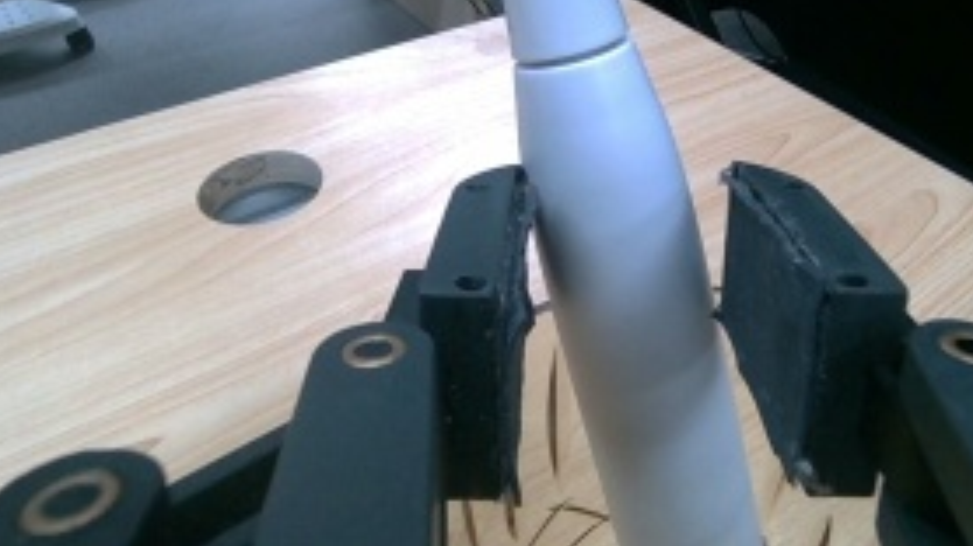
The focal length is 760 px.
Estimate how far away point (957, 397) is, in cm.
6.2
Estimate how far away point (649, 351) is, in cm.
9.6
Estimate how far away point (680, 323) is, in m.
0.097
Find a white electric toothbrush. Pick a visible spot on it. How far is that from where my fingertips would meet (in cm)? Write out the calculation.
Where the fingertips would meet: at (615, 236), depth ~ 11.4 cm
White electric toothbrush: at (617, 229), depth ~ 9.4 cm
Forward = object depth - fingertip depth = 9.4 - 11.4 = -2.0 cm
Right of the fingertips ~ -0.1 cm
Down from the fingertips ~ -0.2 cm
Distance = sqrt(forward**2 + right**2 + down**2) = sqrt((-2.0)**2 + (-0.1)**2 + (-0.2)**2) = 2.0 cm
